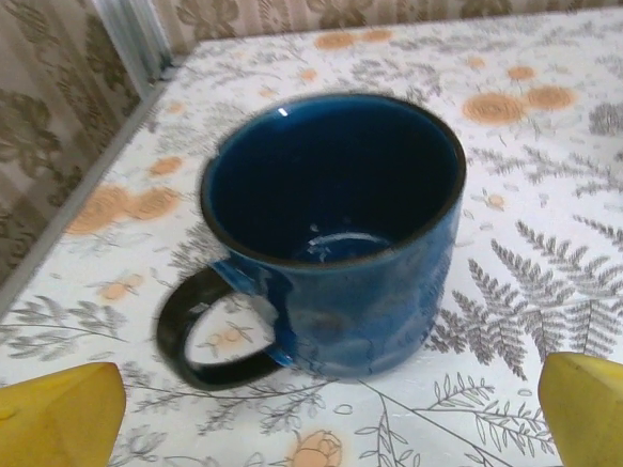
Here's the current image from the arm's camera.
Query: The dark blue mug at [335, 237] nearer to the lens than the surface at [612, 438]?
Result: No.
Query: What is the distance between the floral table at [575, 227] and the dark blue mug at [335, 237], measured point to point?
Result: ~125 millimetres.
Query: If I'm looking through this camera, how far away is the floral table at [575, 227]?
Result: ~210 millimetres.
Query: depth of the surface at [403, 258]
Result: ~112 millimetres.
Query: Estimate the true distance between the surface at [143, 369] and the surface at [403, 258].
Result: ~144 millimetres.
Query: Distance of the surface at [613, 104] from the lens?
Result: ~272 millimetres.
